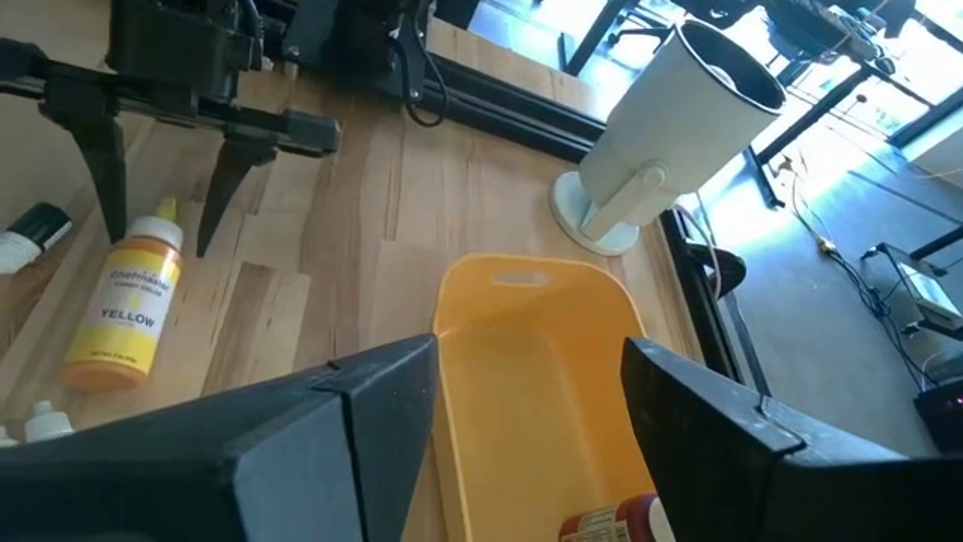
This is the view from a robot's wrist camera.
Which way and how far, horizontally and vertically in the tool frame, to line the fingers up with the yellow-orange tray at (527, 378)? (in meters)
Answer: The gripper should go 0.016 meters right and 0.146 meters down.
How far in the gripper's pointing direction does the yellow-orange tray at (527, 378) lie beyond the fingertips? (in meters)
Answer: Still 0.215 meters.
